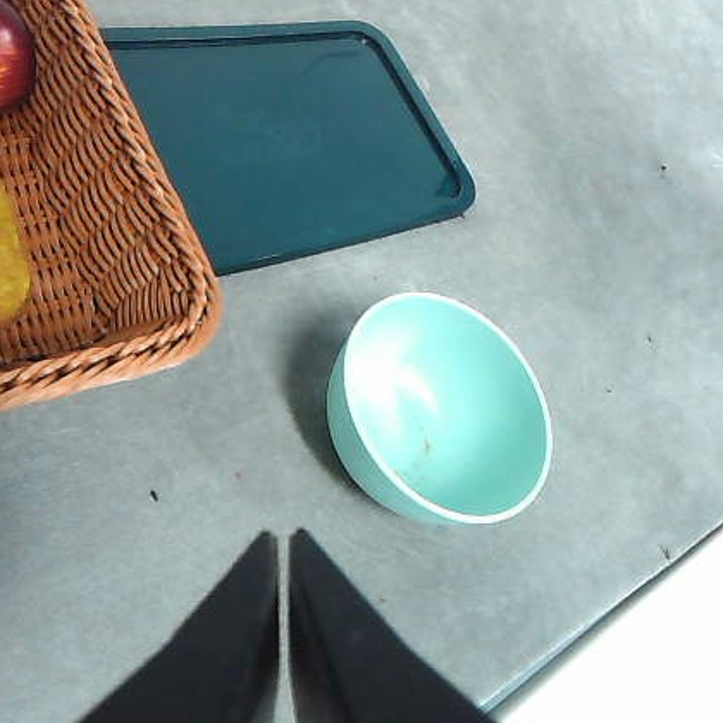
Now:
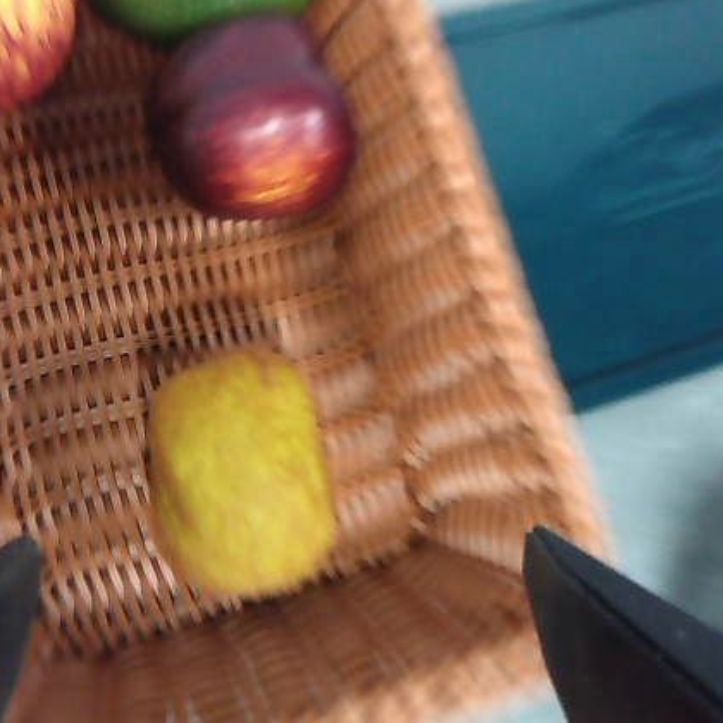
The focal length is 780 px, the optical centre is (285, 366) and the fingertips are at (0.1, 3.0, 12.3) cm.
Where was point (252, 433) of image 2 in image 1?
out of view
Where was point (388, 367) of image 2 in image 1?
[73, 223]
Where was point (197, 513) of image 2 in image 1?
out of view
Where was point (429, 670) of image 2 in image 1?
[104, 348]
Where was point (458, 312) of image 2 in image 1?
[116, 159]
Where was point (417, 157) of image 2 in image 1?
[82, 68]
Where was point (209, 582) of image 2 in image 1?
out of view
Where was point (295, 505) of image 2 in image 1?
[1, 252]
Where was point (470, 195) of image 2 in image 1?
[118, 88]
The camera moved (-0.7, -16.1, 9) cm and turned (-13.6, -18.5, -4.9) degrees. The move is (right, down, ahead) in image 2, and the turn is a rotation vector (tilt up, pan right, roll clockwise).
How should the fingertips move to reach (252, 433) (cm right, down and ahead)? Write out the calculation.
Same point in image 1: out of view, so can't triangulate
Depth by eye: about 21.3 cm
Right of the camera = (x - centre x) * depth / focal length = (252 - 285) * 21.3 / 780 = -0.9 cm
Down from the camera = (y - centre y) * depth / focal length = (433 - 366) * 21.3 / 780 = 1.8 cm
From the fingertips = (right, down, depth) - fingertips = (-0.9, 1.8, 21.3) - (0.1, 3.0, 12.3) = (-1.0, -1.2, 9.0) cm
Would the fingertips close on that exact spot? no
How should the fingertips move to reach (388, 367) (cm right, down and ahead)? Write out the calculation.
Same point in image 1: (73, 223)
Lens distortion: small
With the camera's turn undone = (73, 223) rotated by (13.6, 18.5, 4.9) degrees = (346, 18)
Parallax in y = 18 - 367 = -349 px
Pixels from centre = 18 - 366 = -348 px
Depth = (focal length * move down - pixels from centre * move ahead) / parallax = (780 * (-16.1) - (-348) * 9) / (-349) = (-12558 - (-3132)) / (-349) = -9426 / (-349) = 27.0 cm
Right of the camera = (x - centre x) * depth / focal length = (388 - 285) * 27.0 / 780 = 3.6 cm
Down from the camera = (y - centre y) * depth / focal length = (367 - 366) * 27.0 / 780 = 0.0 cm
From the fingertips = (right, down, depth) - fingertips = (3.6, 0.0, 27.0) - (0.1, 3.0, 12.3) = (3.5, -3.0, 14.7) cm
Would the fingertips close on that exact spot? no
